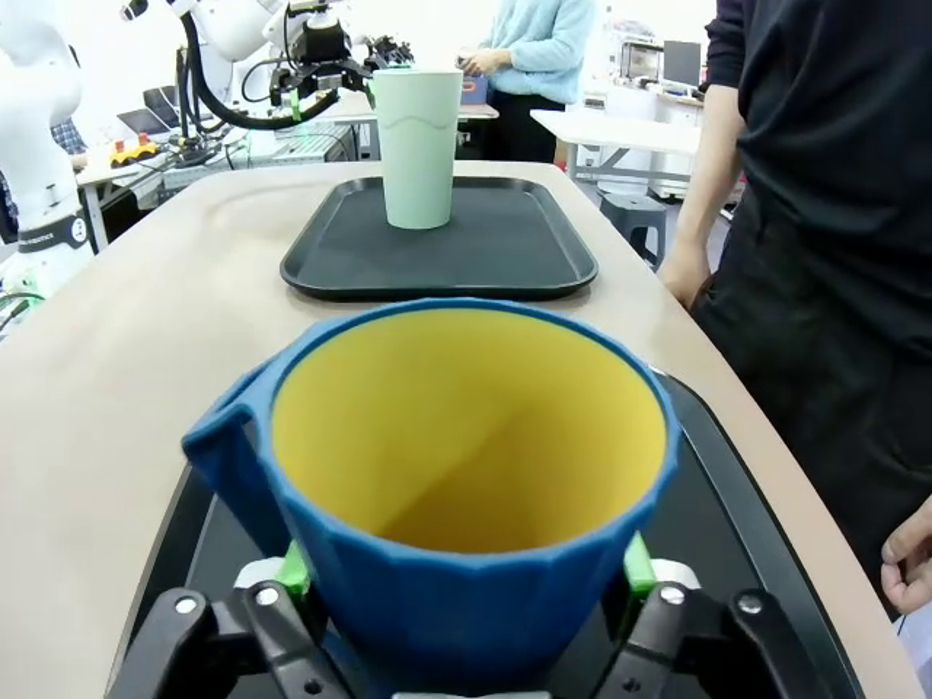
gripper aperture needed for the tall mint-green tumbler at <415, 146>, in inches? about 2.9 in
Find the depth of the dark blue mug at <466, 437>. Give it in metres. about 0.138 m
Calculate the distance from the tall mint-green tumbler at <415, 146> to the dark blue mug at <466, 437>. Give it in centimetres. about 40.6 cm
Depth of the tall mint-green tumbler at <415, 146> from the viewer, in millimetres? about 472 mm
